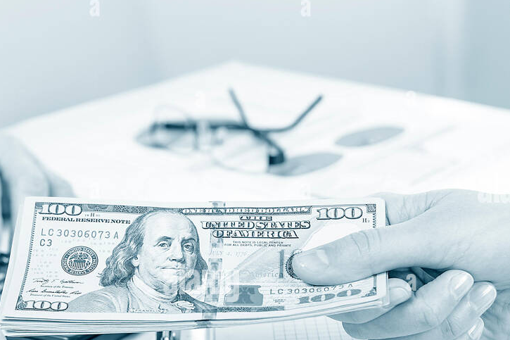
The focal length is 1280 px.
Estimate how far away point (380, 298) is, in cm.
49.9
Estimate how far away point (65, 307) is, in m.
0.522
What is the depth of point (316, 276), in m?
0.512
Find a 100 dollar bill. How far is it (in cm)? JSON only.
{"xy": [176, 260], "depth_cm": 53.8}
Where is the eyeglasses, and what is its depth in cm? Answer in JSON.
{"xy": [222, 137], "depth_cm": 81.1}
